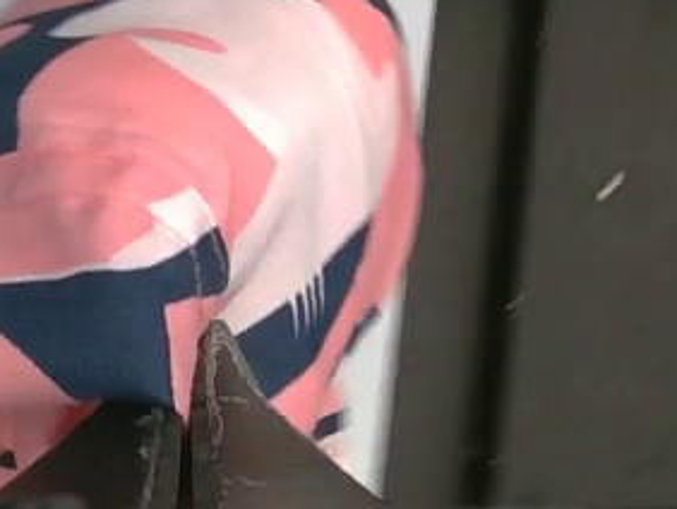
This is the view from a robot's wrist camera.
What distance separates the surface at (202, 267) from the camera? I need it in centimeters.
Roughly 11.8 centimeters from the viewpoint.

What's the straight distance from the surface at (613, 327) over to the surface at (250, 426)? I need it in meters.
About 0.284 meters apart.

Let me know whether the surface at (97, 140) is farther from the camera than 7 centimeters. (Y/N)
Y

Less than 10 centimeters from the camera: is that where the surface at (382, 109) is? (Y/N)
N

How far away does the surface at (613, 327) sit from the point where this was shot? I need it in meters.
Maybe 0.363 meters.

